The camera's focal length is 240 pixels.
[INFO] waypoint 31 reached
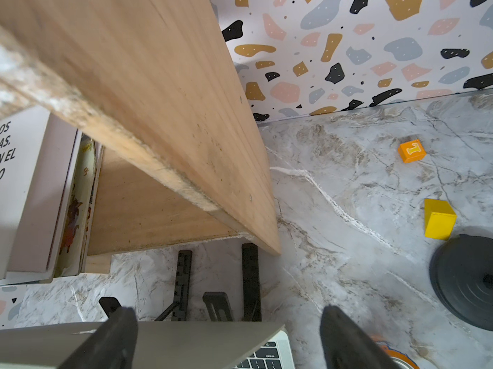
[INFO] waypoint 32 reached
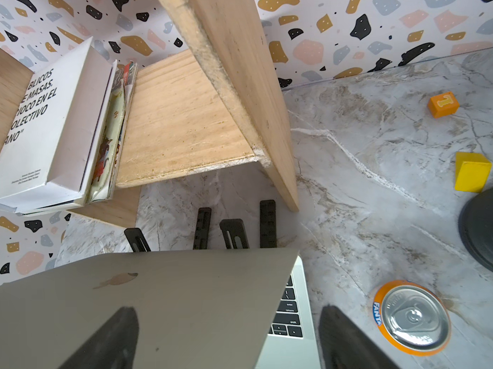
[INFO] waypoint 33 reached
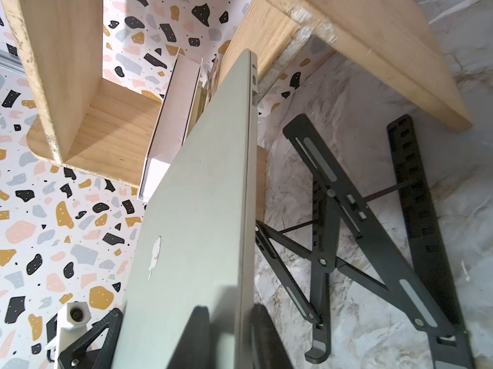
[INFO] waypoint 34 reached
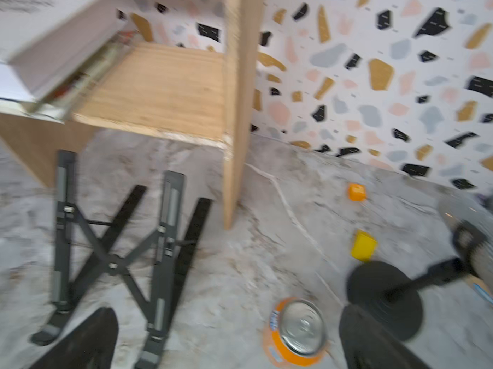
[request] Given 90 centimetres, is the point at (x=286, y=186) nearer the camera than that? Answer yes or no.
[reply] yes
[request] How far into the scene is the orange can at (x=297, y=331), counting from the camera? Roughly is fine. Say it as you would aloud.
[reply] twenty-seven centimetres
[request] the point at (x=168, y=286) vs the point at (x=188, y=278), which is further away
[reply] the point at (x=188, y=278)
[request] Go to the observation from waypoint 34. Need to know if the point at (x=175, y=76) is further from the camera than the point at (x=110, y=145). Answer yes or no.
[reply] no
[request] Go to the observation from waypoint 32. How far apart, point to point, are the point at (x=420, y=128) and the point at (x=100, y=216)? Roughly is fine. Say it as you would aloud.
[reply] sixty-one centimetres
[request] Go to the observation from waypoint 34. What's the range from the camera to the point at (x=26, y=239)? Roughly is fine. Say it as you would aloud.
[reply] forty-one centimetres
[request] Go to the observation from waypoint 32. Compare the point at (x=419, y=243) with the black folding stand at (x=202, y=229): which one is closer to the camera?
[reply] the point at (x=419, y=243)
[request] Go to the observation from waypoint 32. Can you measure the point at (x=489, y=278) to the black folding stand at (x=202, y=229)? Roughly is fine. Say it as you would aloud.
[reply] forty-three centimetres
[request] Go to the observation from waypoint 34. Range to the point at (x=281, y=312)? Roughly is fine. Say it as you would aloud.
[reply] twenty-eight centimetres
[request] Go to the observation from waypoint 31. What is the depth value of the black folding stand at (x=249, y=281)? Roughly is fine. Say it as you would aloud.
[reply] forty-two centimetres
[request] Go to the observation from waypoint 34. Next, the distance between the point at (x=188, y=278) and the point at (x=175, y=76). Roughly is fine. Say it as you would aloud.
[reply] thirty-one centimetres
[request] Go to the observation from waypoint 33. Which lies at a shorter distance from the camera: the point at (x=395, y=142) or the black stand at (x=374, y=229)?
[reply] the black stand at (x=374, y=229)
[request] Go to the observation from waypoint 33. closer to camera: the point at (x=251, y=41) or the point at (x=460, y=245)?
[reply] the point at (x=460, y=245)
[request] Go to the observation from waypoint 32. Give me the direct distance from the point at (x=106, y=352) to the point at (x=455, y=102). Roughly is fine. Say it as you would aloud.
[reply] fifty-two centimetres
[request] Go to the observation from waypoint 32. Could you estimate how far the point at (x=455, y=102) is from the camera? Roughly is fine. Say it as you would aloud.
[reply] thirty-nine centimetres
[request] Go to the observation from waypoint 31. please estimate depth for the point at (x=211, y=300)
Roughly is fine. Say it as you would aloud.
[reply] twenty-eight centimetres
